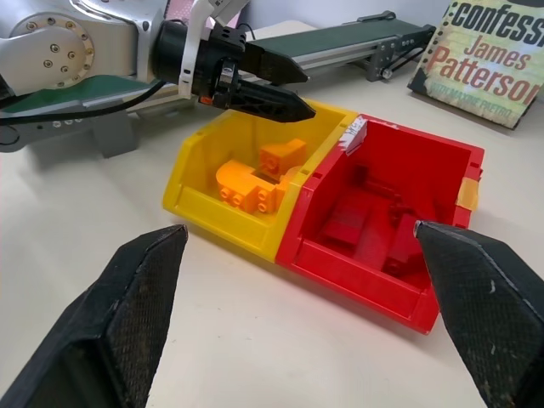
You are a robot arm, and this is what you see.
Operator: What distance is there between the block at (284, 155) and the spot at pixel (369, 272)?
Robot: ~16.1 cm
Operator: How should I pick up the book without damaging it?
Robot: Grip it gently by its closed edges so the cover and pages don't bend.
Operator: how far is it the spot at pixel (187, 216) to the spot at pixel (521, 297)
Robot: Somewhere around 25.8 cm.
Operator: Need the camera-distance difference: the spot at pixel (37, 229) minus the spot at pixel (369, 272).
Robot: Around 8.5 cm deeper.
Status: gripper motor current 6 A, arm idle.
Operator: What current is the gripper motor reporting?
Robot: The gripper motor is reporting 6 A.
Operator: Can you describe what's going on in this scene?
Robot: A yellow bin and a red bin sit side by side on a pale tabletop, with orange pieces in the yellow one and red pieces in the red one. A robot arm with a black gripper reaches in above the yellow bin, and dark gripper fingers show at the bottom of the view. Behind them are a green conveyor belt and a James Patterson book.
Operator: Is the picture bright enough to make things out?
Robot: Yes, the scene is brightly and evenly lit, so the main objects are easy to see.
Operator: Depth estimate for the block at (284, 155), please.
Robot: That's 34.8 cm.
